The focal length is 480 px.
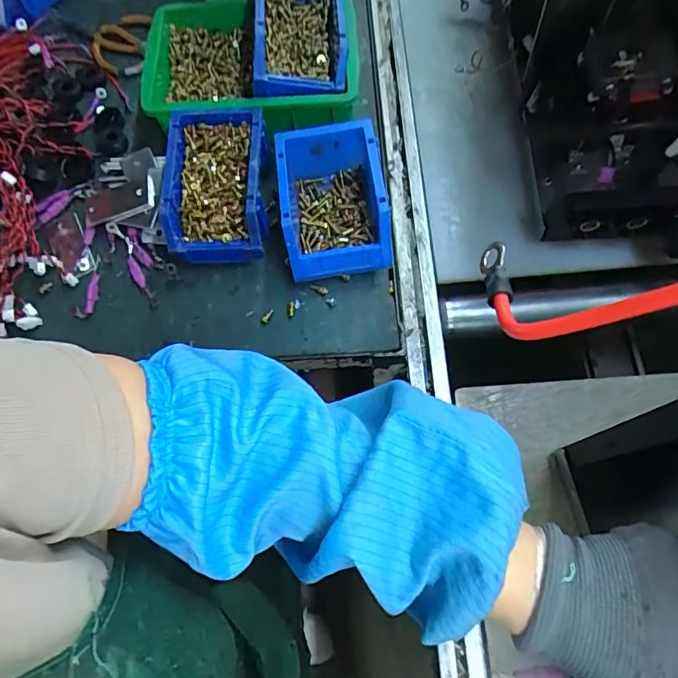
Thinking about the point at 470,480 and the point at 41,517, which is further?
the point at 470,480

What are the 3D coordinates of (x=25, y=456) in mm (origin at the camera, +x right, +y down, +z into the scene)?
(-119, 44, 183)

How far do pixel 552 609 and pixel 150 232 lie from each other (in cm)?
52.6

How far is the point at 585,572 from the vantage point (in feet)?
0.815

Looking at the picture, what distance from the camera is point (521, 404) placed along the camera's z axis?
49.4 centimetres

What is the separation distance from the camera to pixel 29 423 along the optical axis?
0.614 feet

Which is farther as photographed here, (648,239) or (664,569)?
(648,239)

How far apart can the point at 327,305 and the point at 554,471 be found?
11.15 inches

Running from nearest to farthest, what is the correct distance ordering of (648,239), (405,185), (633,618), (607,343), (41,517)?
1. (41,517)
2. (633,618)
3. (648,239)
4. (405,185)
5. (607,343)

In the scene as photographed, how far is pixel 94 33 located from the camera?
67.8 cm

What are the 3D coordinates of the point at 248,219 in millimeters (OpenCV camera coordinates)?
(-94, -125, 505)

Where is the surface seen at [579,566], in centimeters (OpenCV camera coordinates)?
(12.5, 11.8, 25.2)

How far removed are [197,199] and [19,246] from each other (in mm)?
207

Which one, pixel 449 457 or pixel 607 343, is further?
pixel 607 343

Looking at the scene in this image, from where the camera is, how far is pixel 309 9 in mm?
622

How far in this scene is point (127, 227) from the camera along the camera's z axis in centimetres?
56.9

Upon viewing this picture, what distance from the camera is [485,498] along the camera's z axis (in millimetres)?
238

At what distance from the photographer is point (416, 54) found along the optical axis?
0.701 m

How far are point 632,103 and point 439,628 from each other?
515 millimetres

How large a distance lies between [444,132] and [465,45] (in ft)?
0.449

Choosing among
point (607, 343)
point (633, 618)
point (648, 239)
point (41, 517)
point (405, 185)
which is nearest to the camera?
point (41, 517)

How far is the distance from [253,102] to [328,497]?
0.471 m

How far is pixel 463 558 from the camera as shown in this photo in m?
0.239
